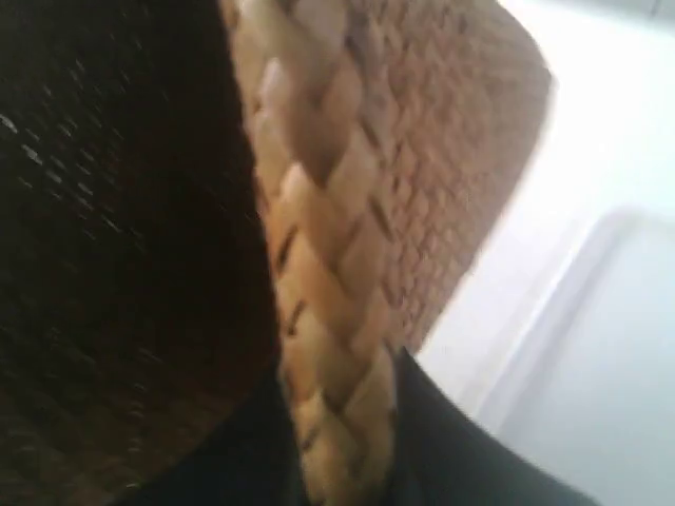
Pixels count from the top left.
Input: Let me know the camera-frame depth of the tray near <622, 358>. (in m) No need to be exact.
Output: 0.36 m
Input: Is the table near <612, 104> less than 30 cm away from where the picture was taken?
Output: no
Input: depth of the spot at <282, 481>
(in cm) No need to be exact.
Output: 6 cm
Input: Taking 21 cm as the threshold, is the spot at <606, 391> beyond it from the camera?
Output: yes
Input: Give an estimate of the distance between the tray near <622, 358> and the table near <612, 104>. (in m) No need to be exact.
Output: 0.25 m
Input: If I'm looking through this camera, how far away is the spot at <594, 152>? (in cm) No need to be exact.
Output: 46 cm
